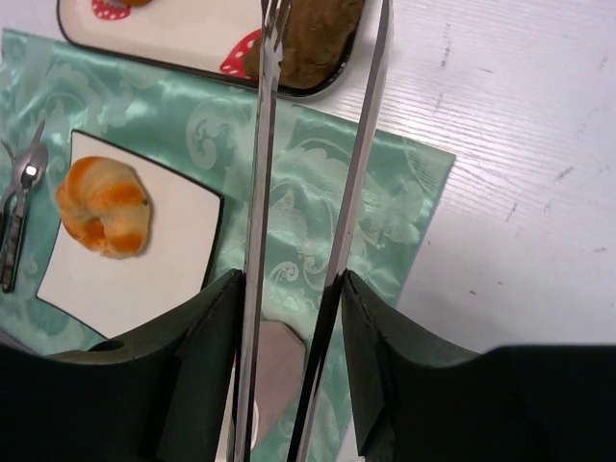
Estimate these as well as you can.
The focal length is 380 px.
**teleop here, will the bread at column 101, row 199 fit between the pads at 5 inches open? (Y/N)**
Y

